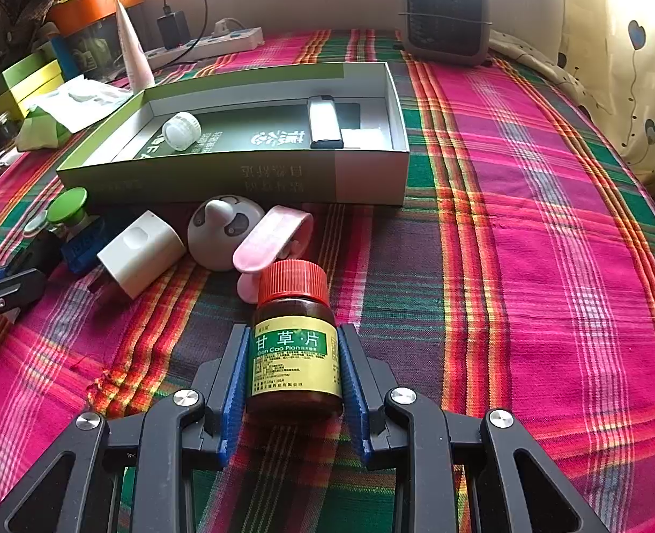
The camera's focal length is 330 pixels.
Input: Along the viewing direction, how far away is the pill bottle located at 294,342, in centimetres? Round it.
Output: Seen from the camera, the pill bottle located at 294,342 lies at a depth of 10 cm.
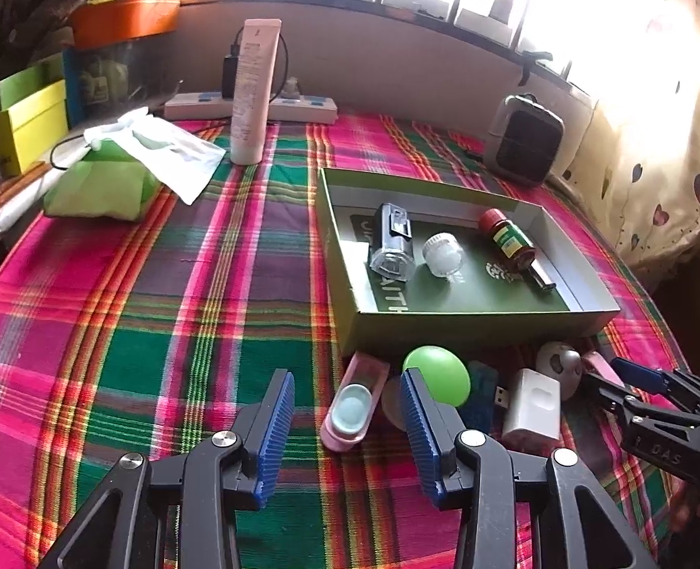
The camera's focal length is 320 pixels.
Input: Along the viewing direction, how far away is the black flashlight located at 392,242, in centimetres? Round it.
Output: Seen from the camera, the black flashlight located at 392,242 lies at a depth of 20 cm.
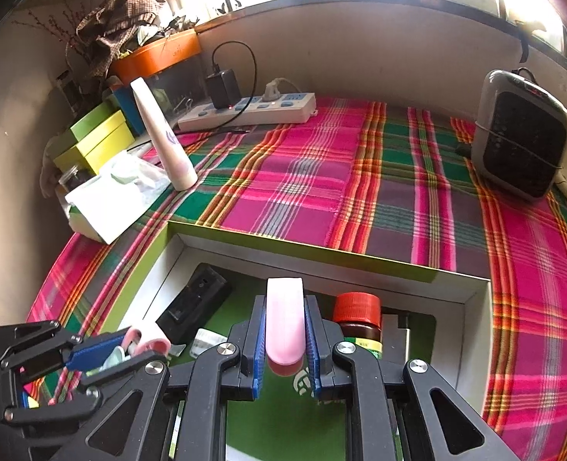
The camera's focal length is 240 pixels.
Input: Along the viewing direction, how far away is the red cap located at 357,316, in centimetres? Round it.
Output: Seen from the camera, the red cap located at 357,316 lies at a depth of 11 cm.
